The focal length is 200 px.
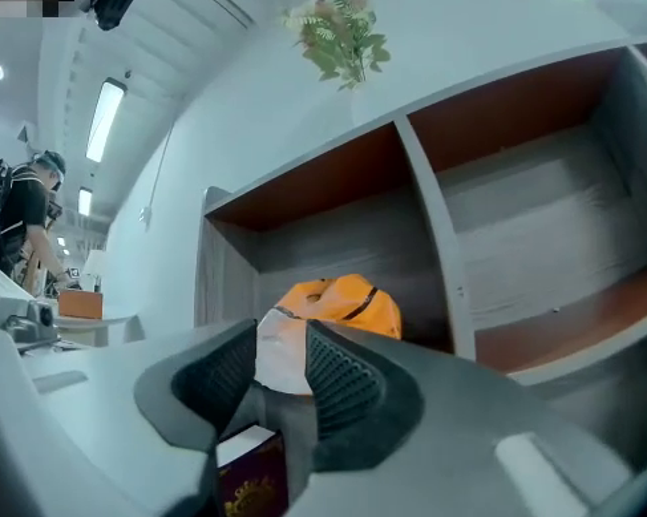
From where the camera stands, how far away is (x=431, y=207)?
0.142m

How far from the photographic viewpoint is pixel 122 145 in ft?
4.360

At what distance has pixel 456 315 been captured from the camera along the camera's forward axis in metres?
0.131

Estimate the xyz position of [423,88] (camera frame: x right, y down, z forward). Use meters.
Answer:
(0.182, -0.272, 0.257)

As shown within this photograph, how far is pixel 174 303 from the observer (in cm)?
57.1

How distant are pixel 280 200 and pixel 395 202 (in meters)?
0.160

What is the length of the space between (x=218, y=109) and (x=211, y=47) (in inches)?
39.93

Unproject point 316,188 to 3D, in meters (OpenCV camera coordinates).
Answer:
(-0.007, -0.091, 0.250)

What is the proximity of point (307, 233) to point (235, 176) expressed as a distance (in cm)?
31.8

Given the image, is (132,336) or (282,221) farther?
(132,336)

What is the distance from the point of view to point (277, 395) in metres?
0.320

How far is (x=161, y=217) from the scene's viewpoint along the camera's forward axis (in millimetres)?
769

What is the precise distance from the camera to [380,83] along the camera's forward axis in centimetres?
29.5

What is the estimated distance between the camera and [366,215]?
0.288 m

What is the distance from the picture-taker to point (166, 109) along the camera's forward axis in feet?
3.977

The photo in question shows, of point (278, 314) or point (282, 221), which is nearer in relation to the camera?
point (278, 314)

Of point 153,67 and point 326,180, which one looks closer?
point 326,180

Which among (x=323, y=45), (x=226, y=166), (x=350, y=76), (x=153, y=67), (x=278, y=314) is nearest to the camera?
(x=278, y=314)

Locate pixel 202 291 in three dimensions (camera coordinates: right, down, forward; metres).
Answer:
(-0.179, 0.056, 0.269)

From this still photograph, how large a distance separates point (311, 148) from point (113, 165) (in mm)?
2939

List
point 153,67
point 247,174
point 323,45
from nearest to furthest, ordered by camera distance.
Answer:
point 323,45
point 247,174
point 153,67

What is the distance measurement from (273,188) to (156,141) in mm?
2075

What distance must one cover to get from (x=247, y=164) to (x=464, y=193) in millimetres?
476
